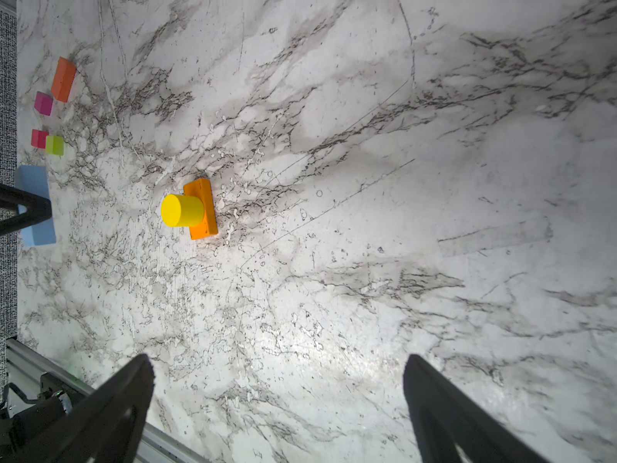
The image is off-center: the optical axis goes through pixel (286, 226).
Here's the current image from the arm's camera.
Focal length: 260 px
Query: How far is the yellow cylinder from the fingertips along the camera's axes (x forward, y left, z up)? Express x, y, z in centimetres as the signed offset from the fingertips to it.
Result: 15.2, 9.1, 6.2
